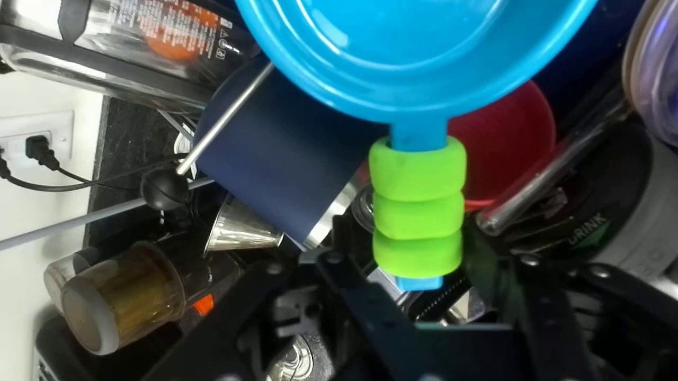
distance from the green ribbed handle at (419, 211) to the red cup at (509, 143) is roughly 8.5 centimeters
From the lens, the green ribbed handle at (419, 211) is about 14.5 centimeters away.
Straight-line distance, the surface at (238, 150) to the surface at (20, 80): 33.9 centimeters.
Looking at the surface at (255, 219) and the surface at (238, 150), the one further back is the surface at (255, 219).
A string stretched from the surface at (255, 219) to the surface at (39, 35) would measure 28.3 centimeters.
